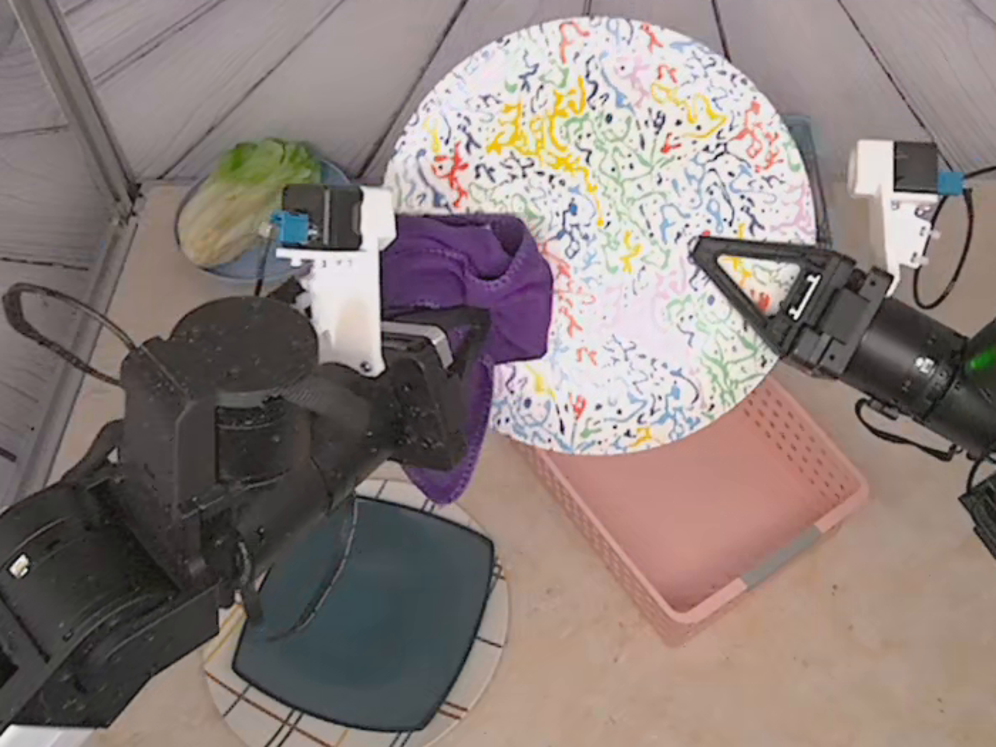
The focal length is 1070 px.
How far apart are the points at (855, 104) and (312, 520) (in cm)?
87.2
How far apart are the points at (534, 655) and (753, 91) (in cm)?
51.4
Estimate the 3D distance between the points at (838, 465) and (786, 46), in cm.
47.3
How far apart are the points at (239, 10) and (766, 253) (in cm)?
70.5
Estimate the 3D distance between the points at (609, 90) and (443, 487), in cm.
24.9
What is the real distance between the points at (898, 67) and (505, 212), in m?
0.693
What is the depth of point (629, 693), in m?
0.867
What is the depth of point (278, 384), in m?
0.407
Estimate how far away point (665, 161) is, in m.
0.630
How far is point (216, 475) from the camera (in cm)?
42.0
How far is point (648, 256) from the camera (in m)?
0.625
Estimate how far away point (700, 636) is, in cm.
89.2
